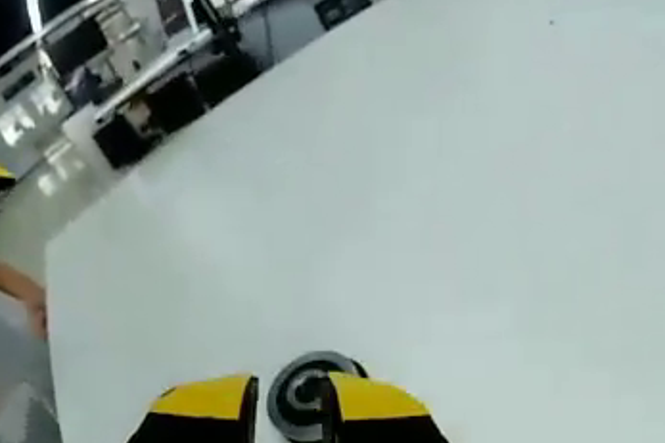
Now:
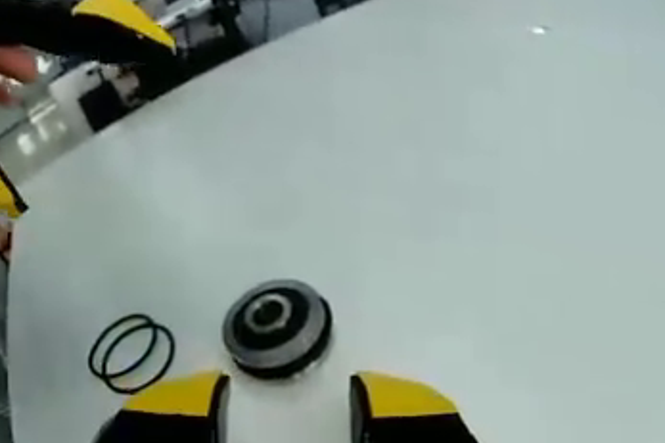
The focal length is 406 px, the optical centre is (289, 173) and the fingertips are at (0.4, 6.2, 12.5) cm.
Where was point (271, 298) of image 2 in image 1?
[309, 374]
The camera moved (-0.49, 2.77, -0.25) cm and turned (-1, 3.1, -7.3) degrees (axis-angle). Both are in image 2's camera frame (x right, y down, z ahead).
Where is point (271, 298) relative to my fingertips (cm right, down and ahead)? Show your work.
Same point in image 1: (309, 374)
Lens distortion: too large to triangulate
Depth by eye ≈ 15.5 cm
Right of the camera = (x − centre x) × depth / focal length = (271 − 289) × 15.5 / 406 = -0.7 cm
Down from the camera = (y − centre y) × depth / focal length = (298 − 173) × 15.5 / 406 = 4.8 cm
From the fingertips = (right, down, depth) − fingertips = (-0.7, 4.8, 15.5) − (0.4, 6.2, 12.5) = (-1.1, -1.4, 3.0) cm
Between the fingers? no
